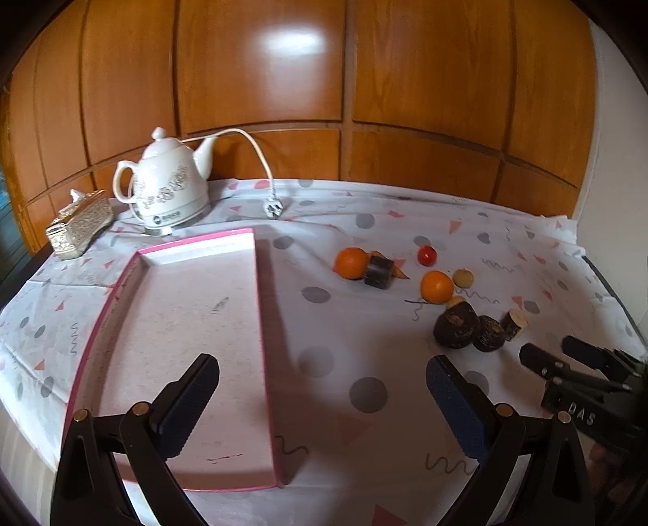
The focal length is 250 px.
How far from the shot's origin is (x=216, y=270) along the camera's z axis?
294 mm

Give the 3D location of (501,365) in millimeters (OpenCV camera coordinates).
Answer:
(182, 85, 193)

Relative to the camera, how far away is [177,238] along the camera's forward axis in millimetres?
366

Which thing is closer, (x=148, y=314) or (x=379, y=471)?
(x=379, y=471)

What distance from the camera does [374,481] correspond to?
0.405 feet

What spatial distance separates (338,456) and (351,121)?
1.761 feet

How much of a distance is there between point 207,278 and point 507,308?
1.266ft

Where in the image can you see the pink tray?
[259,308]

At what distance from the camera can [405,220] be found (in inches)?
15.00

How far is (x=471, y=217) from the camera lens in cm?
45.5

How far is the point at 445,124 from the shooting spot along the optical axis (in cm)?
40.2

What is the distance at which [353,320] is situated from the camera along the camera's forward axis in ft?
0.785

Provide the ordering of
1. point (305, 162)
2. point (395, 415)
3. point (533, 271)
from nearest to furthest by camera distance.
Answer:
point (395, 415) < point (533, 271) < point (305, 162)

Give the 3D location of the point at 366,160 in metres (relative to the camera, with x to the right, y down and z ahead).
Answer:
(0.095, -0.258, 0.476)

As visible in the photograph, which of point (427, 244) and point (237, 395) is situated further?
point (427, 244)

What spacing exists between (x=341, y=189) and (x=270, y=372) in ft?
1.350

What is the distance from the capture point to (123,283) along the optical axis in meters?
0.243

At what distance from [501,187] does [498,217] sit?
90 millimetres
